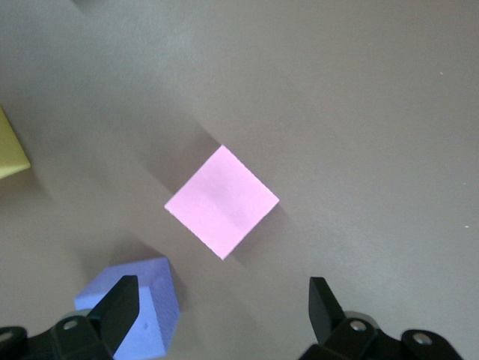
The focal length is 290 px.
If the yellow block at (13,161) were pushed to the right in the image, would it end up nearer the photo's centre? Yes.
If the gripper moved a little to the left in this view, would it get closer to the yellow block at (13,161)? Yes.
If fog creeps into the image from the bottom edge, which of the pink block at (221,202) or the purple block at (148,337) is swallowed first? The purple block.
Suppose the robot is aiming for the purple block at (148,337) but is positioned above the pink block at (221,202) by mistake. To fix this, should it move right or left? Left.
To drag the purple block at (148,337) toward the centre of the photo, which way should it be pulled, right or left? Right.
